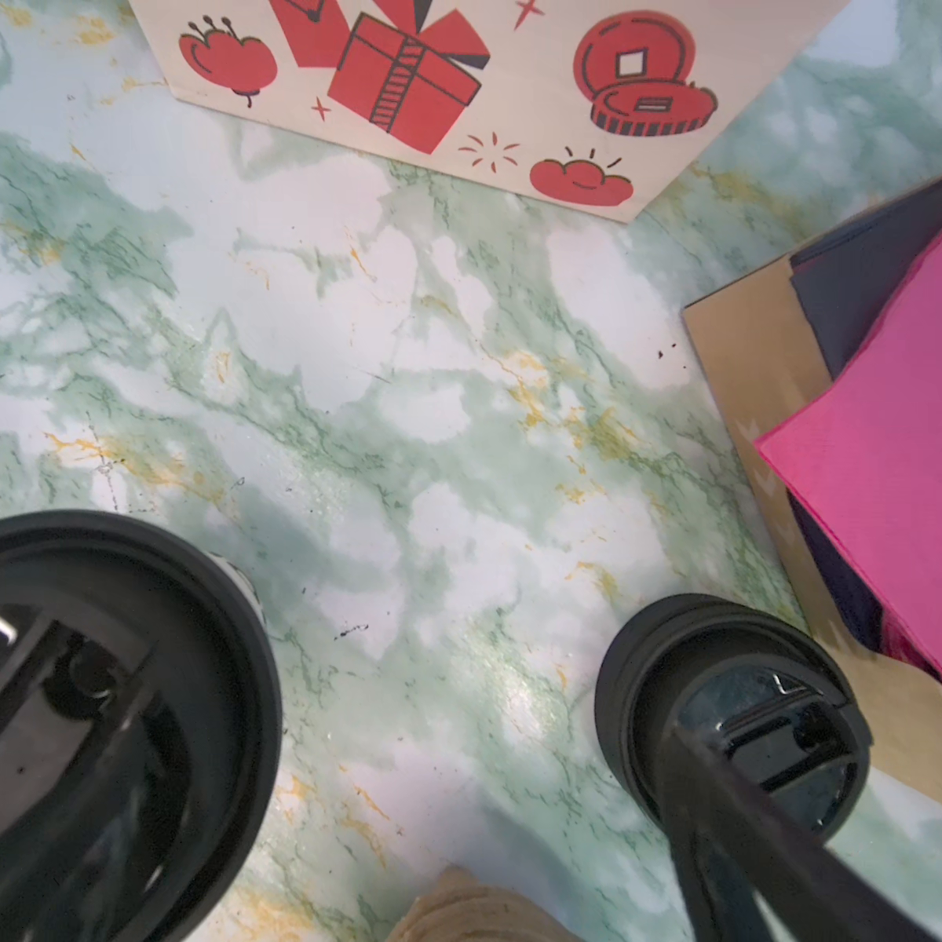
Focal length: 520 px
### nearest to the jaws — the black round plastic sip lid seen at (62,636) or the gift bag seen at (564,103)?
The black round plastic sip lid

